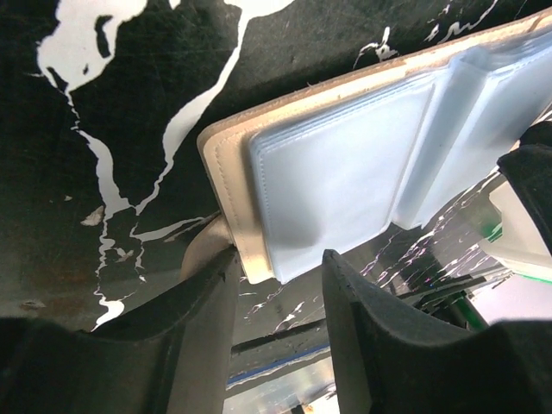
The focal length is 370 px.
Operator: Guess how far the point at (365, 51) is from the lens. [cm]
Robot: 9.8
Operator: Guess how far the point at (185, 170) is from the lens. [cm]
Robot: 10.2
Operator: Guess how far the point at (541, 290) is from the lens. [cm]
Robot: 69.8
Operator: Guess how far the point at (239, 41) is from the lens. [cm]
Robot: 8.0
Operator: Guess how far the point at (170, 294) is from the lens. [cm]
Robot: 9.5
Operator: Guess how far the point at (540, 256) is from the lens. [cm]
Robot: 22.3
